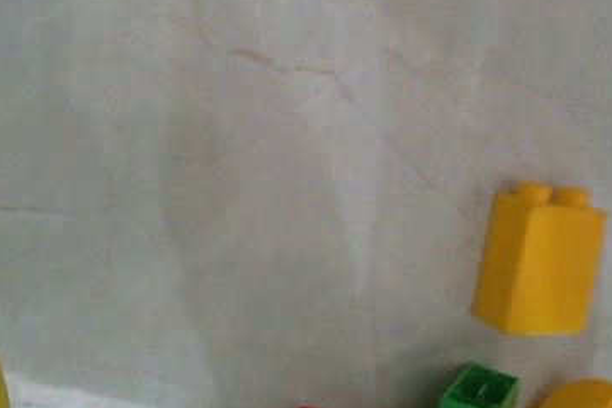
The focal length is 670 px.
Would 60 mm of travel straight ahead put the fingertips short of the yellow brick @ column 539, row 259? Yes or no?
Yes
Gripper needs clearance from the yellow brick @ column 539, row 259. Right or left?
Left
